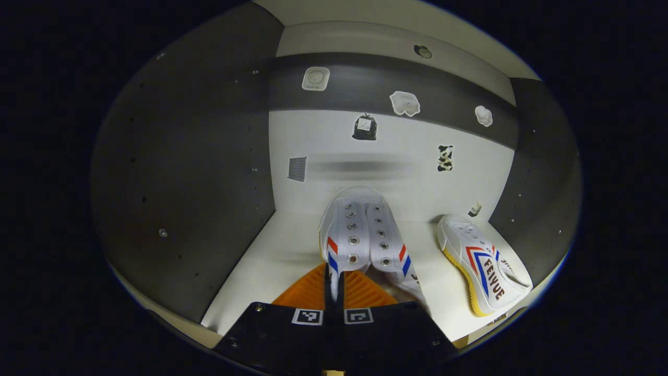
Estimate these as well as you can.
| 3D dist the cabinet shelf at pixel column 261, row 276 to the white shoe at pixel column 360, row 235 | 13 cm |
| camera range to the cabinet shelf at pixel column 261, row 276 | 16 cm |
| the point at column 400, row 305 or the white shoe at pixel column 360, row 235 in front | the point at column 400, row 305 |
